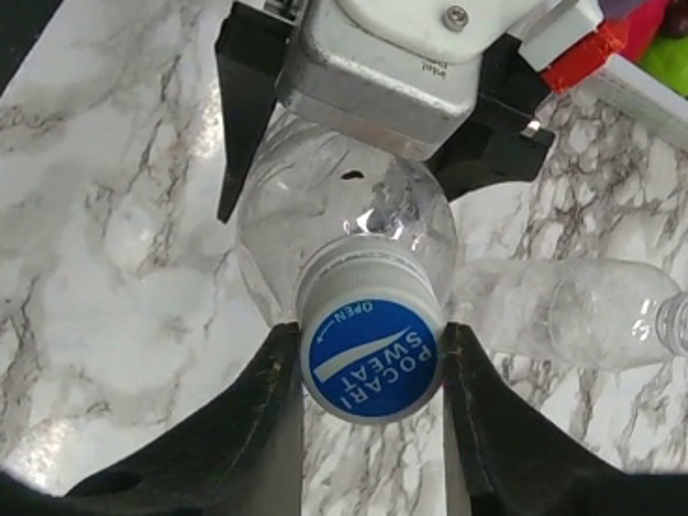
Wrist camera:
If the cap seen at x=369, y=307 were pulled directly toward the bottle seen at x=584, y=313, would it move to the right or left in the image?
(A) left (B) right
B
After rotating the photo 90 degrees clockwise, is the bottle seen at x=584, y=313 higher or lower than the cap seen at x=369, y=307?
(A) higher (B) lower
B
